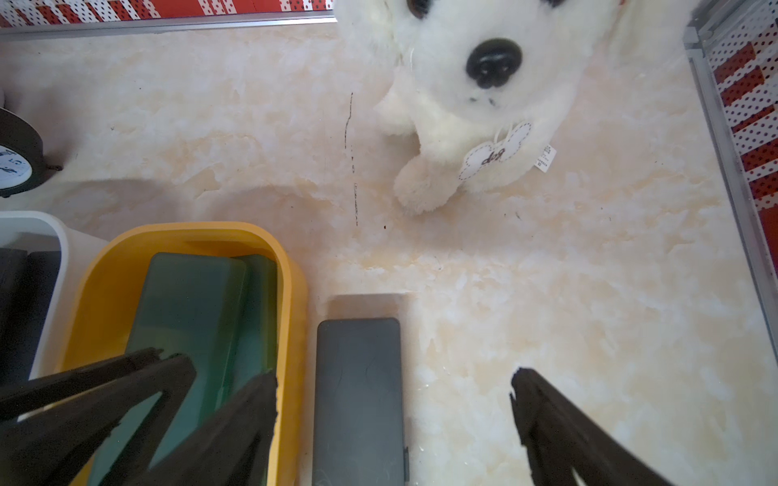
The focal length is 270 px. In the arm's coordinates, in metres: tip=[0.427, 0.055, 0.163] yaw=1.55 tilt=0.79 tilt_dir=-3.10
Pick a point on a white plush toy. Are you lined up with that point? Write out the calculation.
White plush toy: at (490, 61)
Where the gripper would land if lowered vertically: (403, 363)
Offset right in the picture ~ 0.038 m
Offset up in the picture ~ 0.111 m
Picture right, in the arm's axes = (cos(yaw), sin(yaw)) = (cos(1.55), sin(1.55)) = (0.021, 1.000)
Picture up, in the arm's axes = (-sin(yaw), cos(yaw)) = (-1.000, 0.021)
Move = offset right * picture right + offset up * picture up = 0.038 * (0.021, 1.000) + 0.111 * (-1.000, 0.021) = (-0.110, 0.040) m
Goal = tip + move = (0.427, 0.055) + (-0.110, 0.040) = (0.317, 0.095) m
Distance to move = sqrt((-0.110)**2 + 0.040**2) = 0.117 m
Lined up (within 0.02 m)? 0.117 >= 0.02, so no
